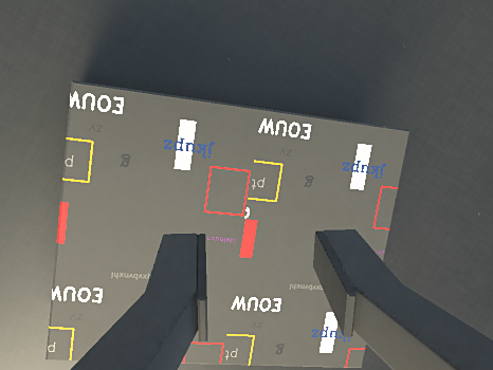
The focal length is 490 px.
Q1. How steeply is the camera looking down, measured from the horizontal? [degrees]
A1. 72

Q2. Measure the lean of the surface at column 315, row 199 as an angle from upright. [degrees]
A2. 90

